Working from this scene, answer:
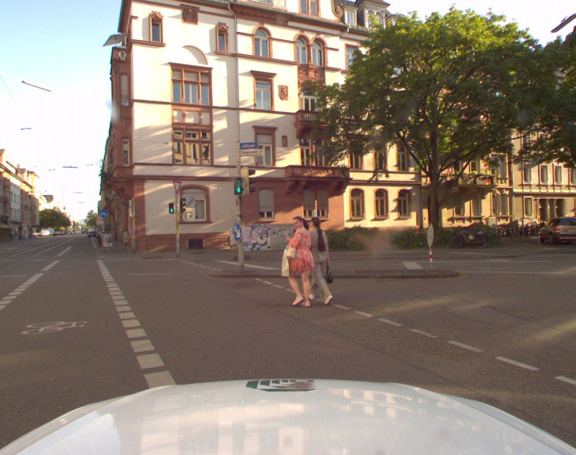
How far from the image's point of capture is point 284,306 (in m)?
7.97

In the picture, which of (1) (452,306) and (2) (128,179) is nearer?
(1) (452,306)

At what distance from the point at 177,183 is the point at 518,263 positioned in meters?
16.3

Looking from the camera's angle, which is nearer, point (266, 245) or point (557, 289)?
point (557, 289)

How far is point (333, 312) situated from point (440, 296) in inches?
110

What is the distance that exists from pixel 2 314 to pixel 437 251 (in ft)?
61.6

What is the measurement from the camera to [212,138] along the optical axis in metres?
28.5

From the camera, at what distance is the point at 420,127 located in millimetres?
20033

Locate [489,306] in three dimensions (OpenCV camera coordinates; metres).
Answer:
(3.60, 1.40, 7.62)

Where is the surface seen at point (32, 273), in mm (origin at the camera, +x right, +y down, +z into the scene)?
(-9426, 1658, 15055)

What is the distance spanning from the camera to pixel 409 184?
3586 cm

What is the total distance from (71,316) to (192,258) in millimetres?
14691

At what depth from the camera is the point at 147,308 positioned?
7.83 m

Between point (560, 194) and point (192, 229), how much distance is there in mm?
39004

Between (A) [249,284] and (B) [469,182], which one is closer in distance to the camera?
(A) [249,284]

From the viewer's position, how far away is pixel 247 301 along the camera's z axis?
28.0ft

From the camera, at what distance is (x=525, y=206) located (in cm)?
4226

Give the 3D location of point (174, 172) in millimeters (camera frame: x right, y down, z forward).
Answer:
(-7557, -3638, 27248)

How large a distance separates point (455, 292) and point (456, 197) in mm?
31868

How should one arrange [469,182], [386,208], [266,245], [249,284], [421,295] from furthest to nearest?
[469,182], [386,208], [266,245], [249,284], [421,295]

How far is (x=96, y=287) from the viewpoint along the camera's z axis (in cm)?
1084

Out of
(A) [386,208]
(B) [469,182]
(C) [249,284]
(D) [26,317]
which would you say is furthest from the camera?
(B) [469,182]

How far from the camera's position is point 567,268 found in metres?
13.1
